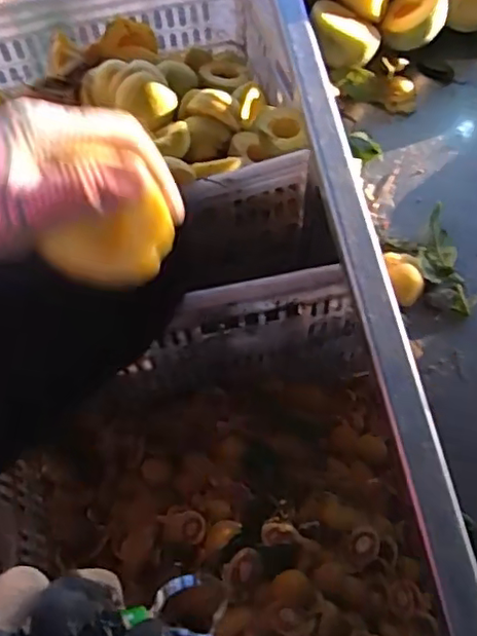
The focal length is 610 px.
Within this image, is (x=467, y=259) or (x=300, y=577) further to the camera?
(x=300, y=577)

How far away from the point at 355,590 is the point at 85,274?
408 mm

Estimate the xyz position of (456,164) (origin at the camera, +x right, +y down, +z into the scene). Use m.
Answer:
(0.172, -0.120, 0.468)

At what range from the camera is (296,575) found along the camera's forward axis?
53.5cm

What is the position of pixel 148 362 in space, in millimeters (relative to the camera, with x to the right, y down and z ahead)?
(-88, 46, 627)

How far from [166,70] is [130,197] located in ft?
1.70

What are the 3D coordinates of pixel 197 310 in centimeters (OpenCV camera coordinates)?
(-3.4, -0.5, 55.9)

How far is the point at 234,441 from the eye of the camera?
65.2 cm

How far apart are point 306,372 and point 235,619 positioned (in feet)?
0.91

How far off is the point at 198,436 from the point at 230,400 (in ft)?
0.17

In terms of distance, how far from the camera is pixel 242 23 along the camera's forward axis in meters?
0.86

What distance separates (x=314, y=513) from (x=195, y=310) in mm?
231

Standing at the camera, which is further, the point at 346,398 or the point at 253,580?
the point at 346,398

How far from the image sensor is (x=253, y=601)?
53.6 centimetres

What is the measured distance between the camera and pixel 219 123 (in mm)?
704

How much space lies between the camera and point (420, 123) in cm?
49.0

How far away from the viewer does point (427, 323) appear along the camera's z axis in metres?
0.40

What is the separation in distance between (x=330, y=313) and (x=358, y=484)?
0.621 feet

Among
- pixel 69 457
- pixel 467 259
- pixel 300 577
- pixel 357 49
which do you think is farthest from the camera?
pixel 69 457

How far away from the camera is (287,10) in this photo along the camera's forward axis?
0.48 m

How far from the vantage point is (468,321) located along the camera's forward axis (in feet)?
1.31

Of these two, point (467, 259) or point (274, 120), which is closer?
point (467, 259)

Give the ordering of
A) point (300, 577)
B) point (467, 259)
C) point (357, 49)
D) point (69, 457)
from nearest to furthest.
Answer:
point (467, 259) < point (357, 49) < point (300, 577) < point (69, 457)
